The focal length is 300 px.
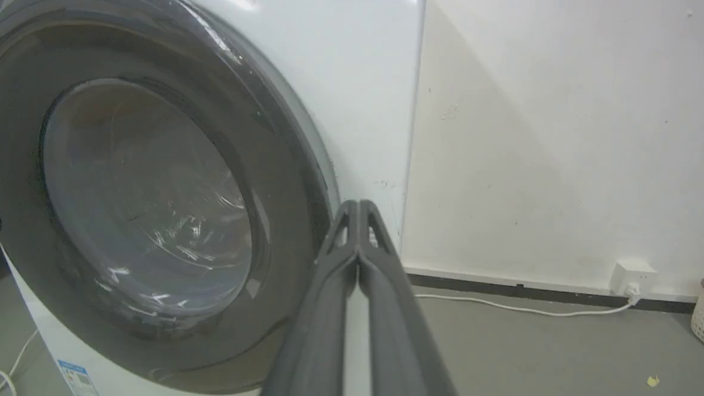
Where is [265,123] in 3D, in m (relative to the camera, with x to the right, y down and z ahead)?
(-0.070, -0.060, 0.233)

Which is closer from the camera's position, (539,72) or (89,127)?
(89,127)

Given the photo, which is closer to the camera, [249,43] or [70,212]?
[249,43]

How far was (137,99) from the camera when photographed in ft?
1.03

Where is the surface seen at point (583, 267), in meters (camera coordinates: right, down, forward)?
(0.684, 0.206, 0.853)

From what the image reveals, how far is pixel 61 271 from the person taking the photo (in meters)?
0.38

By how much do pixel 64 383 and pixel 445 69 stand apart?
1.15 m

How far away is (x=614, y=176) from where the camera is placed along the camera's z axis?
745 millimetres

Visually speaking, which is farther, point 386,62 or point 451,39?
point 451,39

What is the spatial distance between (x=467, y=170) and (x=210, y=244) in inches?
26.37

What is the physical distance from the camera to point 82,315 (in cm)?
38.6

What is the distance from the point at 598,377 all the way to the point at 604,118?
0.62m

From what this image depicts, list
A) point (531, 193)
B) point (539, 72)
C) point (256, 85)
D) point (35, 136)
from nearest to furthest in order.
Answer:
1. point (256, 85)
2. point (35, 136)
3. point (539, 72)
4. point (531, 193)

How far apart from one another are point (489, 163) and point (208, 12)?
2.409 ft

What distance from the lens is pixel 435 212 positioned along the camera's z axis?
867mm

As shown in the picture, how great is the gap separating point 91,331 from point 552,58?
101.8 cm

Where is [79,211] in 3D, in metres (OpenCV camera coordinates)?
(-0.382, 0.019, 0.396)

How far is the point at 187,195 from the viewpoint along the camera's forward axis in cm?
36.9

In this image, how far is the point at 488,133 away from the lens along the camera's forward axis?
760 millimetres

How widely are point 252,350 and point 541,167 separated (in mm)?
795

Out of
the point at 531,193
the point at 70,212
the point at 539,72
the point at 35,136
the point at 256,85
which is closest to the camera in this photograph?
the point at 256,85

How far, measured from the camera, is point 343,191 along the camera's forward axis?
287 mm

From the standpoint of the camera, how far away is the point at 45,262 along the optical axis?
0.38m
